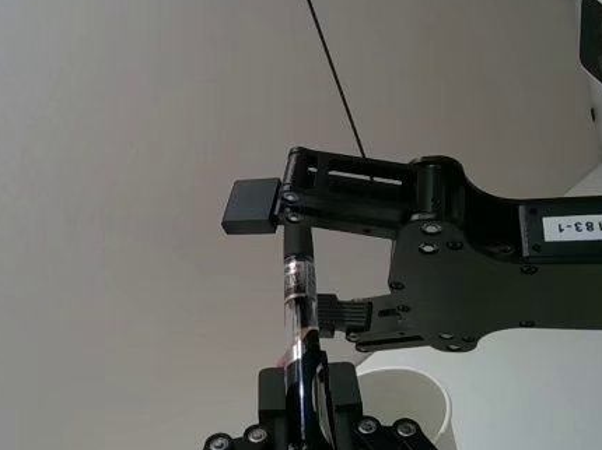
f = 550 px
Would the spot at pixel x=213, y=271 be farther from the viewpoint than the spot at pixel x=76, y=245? Yes.
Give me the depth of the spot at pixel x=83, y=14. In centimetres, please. 39
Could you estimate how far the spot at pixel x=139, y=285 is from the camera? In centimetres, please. 43
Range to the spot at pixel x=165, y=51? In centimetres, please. 42
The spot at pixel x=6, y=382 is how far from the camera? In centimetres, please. 38
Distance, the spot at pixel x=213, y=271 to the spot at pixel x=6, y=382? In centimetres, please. 17
